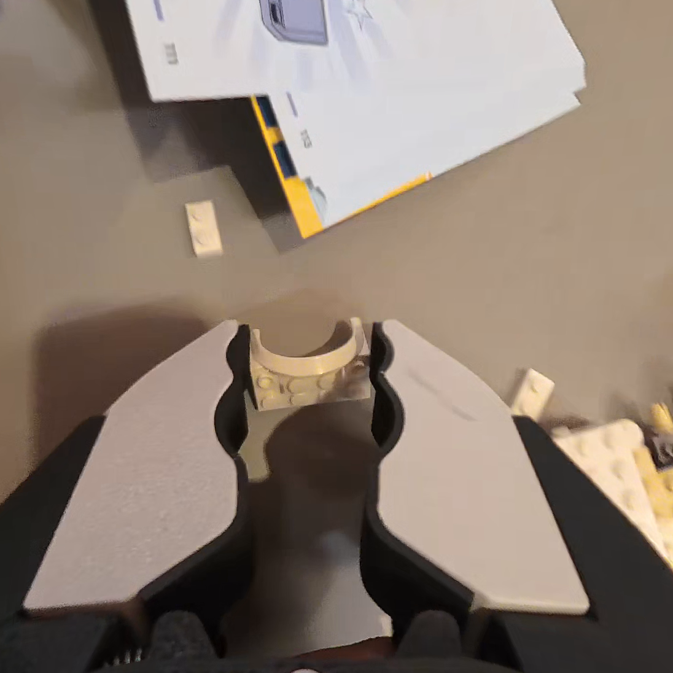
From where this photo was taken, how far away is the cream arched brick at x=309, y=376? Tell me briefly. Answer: I'd say 12.8 cm.
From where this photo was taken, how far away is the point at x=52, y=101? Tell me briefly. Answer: I'd say 15.4 cm.
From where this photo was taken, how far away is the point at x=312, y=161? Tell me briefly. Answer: I'd say 12.7 cm.
